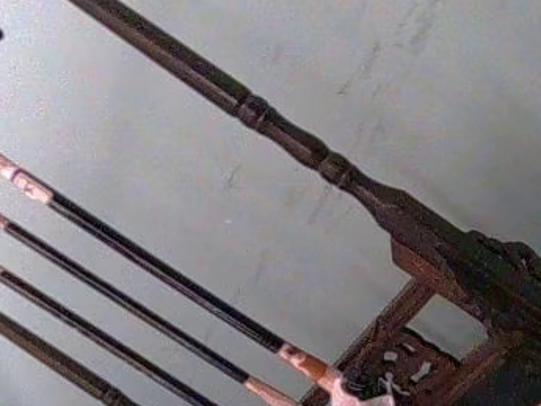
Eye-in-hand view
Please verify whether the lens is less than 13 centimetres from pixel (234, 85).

No.

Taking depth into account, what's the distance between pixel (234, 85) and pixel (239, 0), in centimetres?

12.1 centimetres.

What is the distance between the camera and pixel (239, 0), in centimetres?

36.0 centimetres.

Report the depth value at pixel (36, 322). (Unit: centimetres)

62.2 centimetres.

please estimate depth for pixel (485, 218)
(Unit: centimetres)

36.7 centimetres.

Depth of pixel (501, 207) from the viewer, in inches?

14.1 inches.

